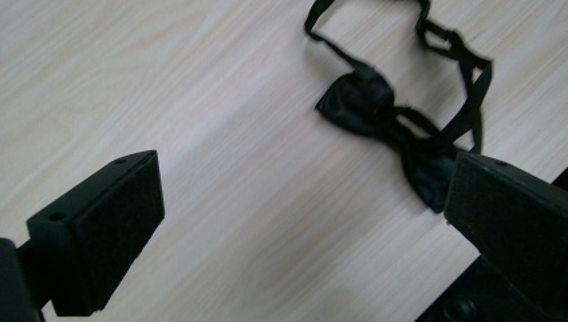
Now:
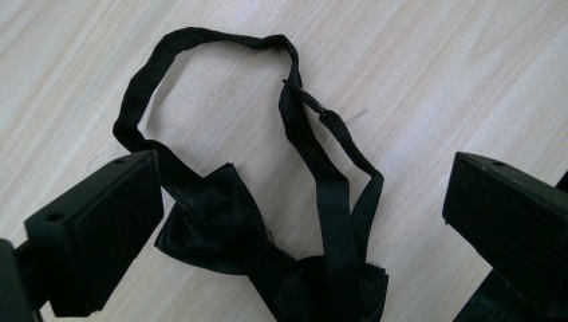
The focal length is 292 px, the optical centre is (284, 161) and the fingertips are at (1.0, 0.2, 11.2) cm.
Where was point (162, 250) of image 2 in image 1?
[321, 111]
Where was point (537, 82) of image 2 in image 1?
out of view
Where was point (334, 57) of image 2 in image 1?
[459, 2]
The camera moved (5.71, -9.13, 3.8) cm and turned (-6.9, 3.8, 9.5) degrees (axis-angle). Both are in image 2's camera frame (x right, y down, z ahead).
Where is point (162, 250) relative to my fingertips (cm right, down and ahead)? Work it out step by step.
Same point in image 1: (321, 111)
Lens distortion: small
Without the rotation = (321, 111) rotated by (6.9, -3.8, -9.5) degrees = (290, 70)
Shift in y = 70 - 250 = -180 px
Pixels from centre = 70 - 161 = -91 px
Depth = (focal length * move down - pixels from centre * move ahead) / shift = (292 * (-9.13) - (-91) * 3.8) / (-180) = (-2665.96 - (-345.8)) / (-180) = -2320.16 / (-180) = 12.9 cm
Right of the camera = (x - centre x) * depth / focal length = (162 - 284) * 12.9 / 292 = -5.4 cm
Down from the camera = (y - centre y) * depth / focal length = (250 - 161) * 12.9 / 292 = 3.9 cm
From the fingertips = (right, down, depth) - fingertips = (-5.4, 3.9, 12.9) - (1.0, 0.2, 11.2) = (-6.4, 3.7, 1.7) cm
Between the fingers? no
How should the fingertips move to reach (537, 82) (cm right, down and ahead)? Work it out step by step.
Same point in image 1: out of view, so can't triangulate
Estimated depth ≈ 13.5 cm
Right of the camera ≈ 11.9 cm
Down from the camera ≈ -3.7 cm
From the fingertips = (right, down, depth) - fingertips = (11.9, -3.7, 13.5) - (1.0, 0.2, 11.2) = (10.9, -3.9, 2.3) cm
Between the fingers? no
